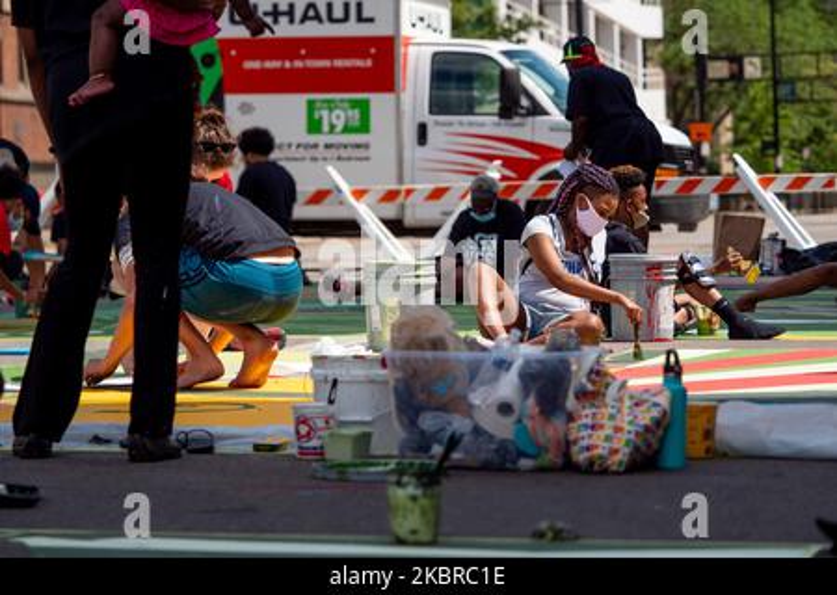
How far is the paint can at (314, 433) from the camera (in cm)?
826.6
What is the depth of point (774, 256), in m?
21.344
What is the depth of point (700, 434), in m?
8.156
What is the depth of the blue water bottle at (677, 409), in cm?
783.6
